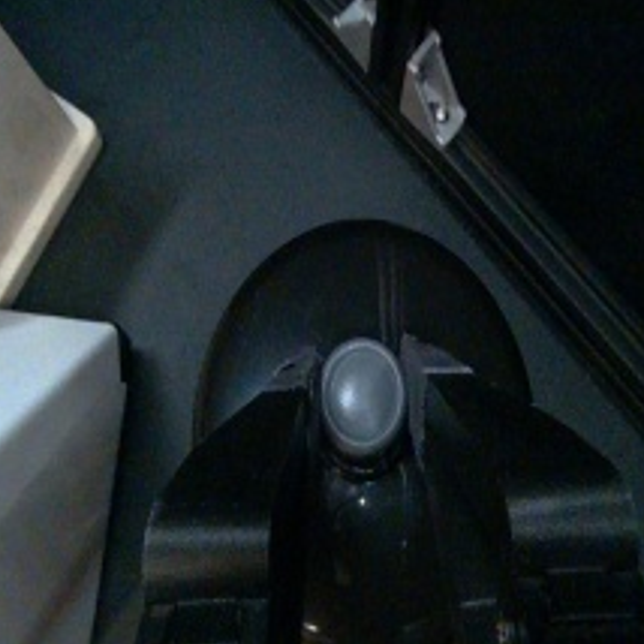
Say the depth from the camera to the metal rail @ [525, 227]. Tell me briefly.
8.4 inches or so.
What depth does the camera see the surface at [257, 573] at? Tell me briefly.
2.8 inches from the camera.
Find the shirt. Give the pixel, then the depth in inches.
The camera can't see the shirt from here.
